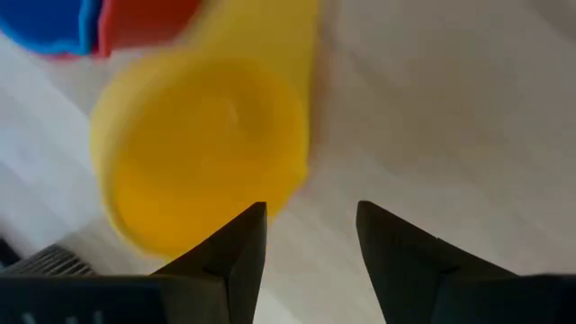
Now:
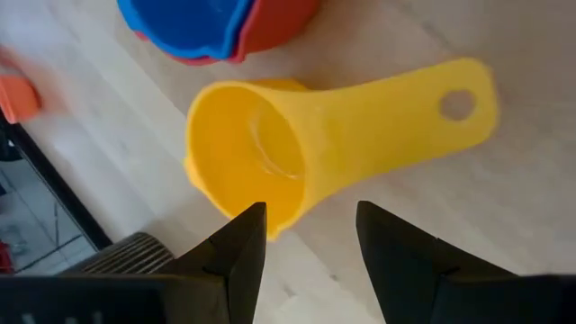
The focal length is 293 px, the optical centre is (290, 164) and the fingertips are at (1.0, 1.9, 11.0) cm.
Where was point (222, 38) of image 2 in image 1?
[77, 28]
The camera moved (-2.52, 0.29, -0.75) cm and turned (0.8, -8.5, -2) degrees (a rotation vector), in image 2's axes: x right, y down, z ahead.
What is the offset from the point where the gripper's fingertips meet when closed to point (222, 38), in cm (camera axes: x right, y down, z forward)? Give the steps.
In image 1: (77, 28)
Lens distortion: small
Corrected for the turn = (77, 28) rotated by (-0.8, 8.5, 2) degrees = (143, 39)
Parallax in x = 143 - 222 = -79 px
Pixels from centre = 143 - 290 = -147 px
Depth = (focal length * move right - pixels from centre * move ahead) / parallax = (293 * (-2.52) - (-147) * (-0.75)) / (-79) = (-738.36 - 110.25) / (-79) = -848.61 / (-79) = 10.7 cm
Right of the camera = (x - centre x) * depth / focal length = (222 - 290) * 10.7 / 293 = -2.5 cm
Down from the camera = (y - centre y) * depth / focal length = (38 - 164) * 10.7 / 293 = -4.6 cm
From the fingertips = (right, down, depth) - fingertips = (-2.5, -4.6, 10.7) - (1.0, 1.9, 11.0) = (-3.5, -6.5, -0.3) cm
Between the fingers? no
